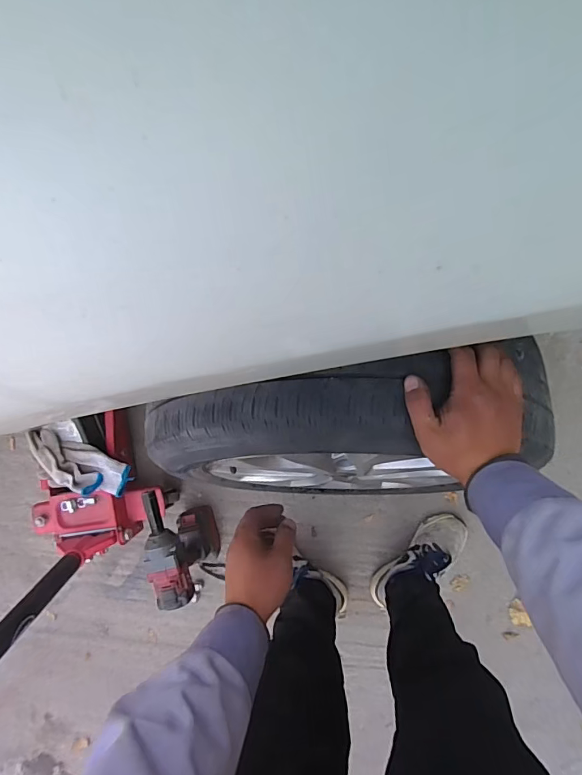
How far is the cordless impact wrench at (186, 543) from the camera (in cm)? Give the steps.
Edge pixels: (154, 491), (158, 607)
Physical span across the view ≈ 25.8 cm
Span in the image = √((158 − 154)² + (607 − 491)²) = 116 px
Focal length ≈ 440 px
Distance from the camera = focal length × physical span / span in the image = 440 × 25.8 / 116 = 97.9 cm
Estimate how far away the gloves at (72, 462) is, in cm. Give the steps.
Edge pixels: (26, 436), (125, 488)
Physical span across the view ≈ 24.0 cm
Span in the image = √((125 − 26)² + (488 − 436)²) = 112 px
Distance from the camera = focal length × physical span / span in the image = 440 × 24.0 / 112 = 94.3 cm
